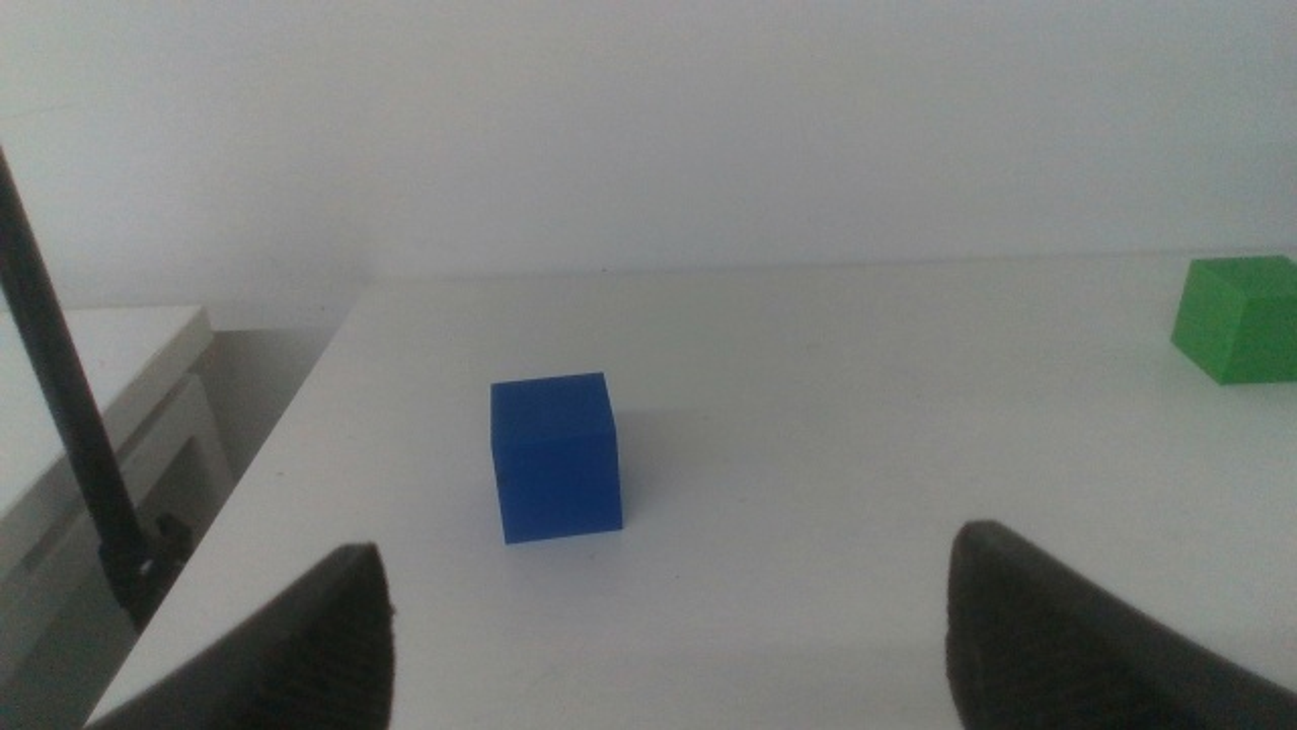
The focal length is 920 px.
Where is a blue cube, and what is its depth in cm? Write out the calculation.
Location: (556, 457)
Endpoints: (546, 378), (565, 535)
Size in pixels = √((565 - 546)² + (535 - 378)²) = 158 px
True size ≈ 6.7 cm
Depth = focal length · true size / size in pixels = 920 · 6.7 / 158 = 39.0 cm
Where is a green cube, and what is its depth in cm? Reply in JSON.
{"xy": [1239, 321], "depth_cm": 45.5}
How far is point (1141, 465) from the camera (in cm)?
41.1
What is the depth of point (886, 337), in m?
0.54
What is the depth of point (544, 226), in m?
0.63
